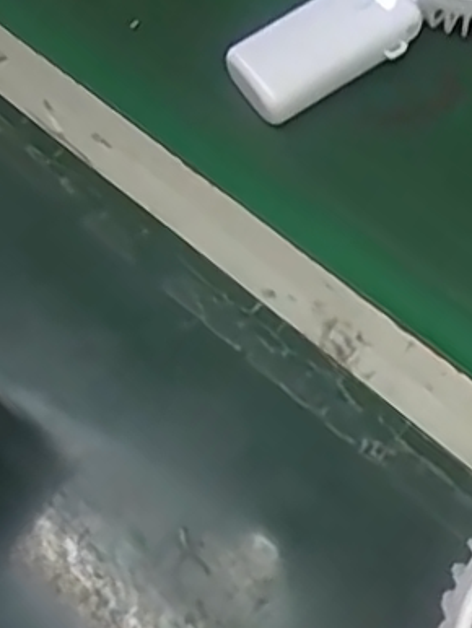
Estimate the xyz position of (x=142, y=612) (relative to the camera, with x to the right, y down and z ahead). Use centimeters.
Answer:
(-3.4, 10.7, 35.7)

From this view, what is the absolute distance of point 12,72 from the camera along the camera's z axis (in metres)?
0.454

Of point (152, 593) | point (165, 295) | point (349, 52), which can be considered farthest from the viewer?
point (349, 52)

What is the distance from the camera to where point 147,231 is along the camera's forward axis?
1.346 feet

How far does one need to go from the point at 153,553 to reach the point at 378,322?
5.14 inches

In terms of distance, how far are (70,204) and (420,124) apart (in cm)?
17.5

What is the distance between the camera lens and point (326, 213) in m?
0.462

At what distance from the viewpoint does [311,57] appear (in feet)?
1.423

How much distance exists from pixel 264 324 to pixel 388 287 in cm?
9.7

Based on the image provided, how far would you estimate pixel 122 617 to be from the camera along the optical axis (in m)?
0.358

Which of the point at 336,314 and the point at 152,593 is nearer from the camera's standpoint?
the point at 152,593

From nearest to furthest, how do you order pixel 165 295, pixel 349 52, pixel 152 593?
pixel 152 593 < pixel 165 295 < pixel 349 52

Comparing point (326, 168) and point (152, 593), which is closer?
point (152, 593)

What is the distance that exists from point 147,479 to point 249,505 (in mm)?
41

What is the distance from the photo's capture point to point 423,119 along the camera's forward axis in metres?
0.452

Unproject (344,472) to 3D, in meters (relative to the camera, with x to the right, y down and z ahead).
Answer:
(0.043, 0.061, 0.375)

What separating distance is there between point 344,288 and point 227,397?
0.233 ft

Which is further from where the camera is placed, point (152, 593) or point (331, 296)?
point (331, 296)

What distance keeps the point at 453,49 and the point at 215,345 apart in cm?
19.5

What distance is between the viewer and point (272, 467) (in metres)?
0.378

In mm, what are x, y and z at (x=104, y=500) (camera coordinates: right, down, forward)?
(-50, 71, 373)

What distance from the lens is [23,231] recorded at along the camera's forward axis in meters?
0.414

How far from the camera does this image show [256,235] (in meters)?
0.421
